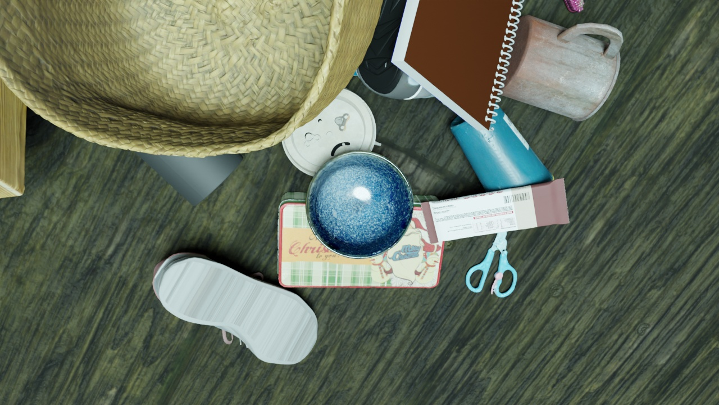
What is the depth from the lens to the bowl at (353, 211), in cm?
56.8
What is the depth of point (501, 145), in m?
0.568
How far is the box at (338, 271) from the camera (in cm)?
64.0
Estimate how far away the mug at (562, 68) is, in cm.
55.5
